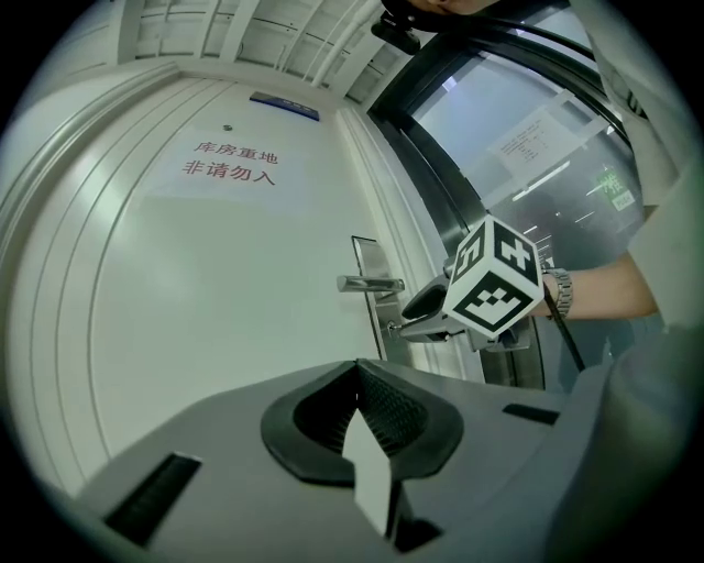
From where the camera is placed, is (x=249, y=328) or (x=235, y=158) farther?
(x=235, y=158)

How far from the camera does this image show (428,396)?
6.0cm

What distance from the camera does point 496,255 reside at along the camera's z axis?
10.0 centimetres

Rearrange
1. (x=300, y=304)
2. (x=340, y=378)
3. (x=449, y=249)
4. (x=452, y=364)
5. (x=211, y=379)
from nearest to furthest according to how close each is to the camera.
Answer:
(x=340, y=378)
(x=211, y=379)
(x=300, y=304)
(x=452, y=364)
(x=449, y=249)

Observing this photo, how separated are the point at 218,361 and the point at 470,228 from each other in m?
0.805

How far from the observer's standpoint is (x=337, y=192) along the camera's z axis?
0.379 m

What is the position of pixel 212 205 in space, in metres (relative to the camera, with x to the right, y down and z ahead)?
(-0.226, -0.123, 0.208)

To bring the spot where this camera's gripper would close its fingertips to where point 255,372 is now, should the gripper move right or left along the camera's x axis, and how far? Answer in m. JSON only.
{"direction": "left", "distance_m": 0.127}

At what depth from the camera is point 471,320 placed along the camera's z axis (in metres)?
0.131

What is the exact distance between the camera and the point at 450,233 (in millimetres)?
558

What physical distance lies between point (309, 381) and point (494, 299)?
0.146 m

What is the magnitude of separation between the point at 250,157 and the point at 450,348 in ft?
1.977

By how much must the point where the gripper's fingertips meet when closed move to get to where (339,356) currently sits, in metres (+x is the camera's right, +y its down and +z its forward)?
(-0.028, 0.062, 0.129)

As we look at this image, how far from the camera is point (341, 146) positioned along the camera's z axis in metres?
0.498

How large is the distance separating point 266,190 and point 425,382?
0.362 meters

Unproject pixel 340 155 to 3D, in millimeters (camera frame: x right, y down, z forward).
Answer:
(-40, -408, 464)

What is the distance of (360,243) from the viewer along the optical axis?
35.0cm

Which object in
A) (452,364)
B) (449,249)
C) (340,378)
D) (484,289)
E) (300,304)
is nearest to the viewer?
(340,378)

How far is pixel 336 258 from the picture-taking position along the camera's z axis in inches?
11.99

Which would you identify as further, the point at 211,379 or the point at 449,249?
the point at 449,249

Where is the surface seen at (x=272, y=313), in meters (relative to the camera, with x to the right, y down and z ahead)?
(-0.110, 0.045, 0.211)

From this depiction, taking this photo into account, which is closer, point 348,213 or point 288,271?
point 288,271

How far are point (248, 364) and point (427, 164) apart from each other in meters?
0.957

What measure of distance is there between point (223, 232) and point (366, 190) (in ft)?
1.242

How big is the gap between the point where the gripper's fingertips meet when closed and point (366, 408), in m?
0.034

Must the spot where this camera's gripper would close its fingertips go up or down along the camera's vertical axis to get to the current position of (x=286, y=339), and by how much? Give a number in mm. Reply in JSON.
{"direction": "down", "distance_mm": 26}

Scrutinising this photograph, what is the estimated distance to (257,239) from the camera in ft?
0.774
